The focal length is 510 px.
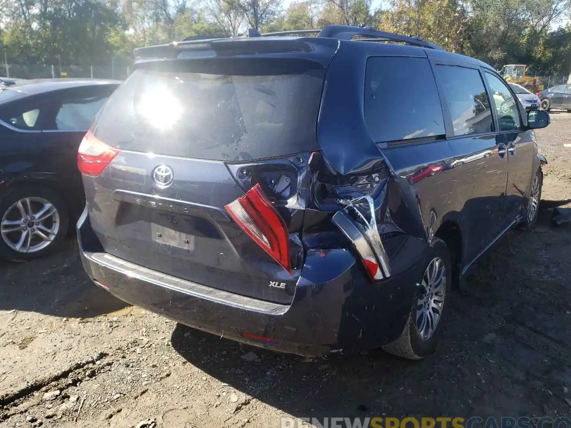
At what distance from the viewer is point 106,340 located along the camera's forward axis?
11.2ft

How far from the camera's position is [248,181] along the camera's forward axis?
239 centimetres

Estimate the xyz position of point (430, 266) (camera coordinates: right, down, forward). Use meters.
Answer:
(0.88, 0.32, 3.07)

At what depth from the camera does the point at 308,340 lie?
241 centimetres

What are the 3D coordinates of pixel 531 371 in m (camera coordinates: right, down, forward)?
(1.53, 0.98, 3.16)

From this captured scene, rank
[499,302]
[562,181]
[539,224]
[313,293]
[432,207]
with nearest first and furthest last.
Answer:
1. [313,293]
2. [432,207]
3. [499,302]
4. [539,224]
5. [562,181]

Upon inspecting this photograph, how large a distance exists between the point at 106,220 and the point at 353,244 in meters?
1.52

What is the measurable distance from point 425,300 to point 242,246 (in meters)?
1.31

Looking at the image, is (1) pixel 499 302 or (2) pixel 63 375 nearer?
(2) pixel 63 375

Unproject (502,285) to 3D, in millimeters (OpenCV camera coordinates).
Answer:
(1882, 626, 4419)

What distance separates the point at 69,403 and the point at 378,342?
5.63ft

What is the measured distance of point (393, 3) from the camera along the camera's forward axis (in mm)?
30233

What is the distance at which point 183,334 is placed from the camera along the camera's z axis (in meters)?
3.50

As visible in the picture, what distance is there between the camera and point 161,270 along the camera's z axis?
2.81m

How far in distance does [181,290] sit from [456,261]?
198cm

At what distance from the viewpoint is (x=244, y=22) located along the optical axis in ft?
165

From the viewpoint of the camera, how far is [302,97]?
8.20 feet

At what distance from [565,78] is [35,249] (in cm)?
5547

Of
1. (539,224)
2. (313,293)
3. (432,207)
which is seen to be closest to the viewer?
(313,293)

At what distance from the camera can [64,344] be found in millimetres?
3366

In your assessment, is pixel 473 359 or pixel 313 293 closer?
pixel 313 293

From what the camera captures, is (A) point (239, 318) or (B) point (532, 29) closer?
(A) point (239, 318)

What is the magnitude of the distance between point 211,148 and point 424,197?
3.95ft
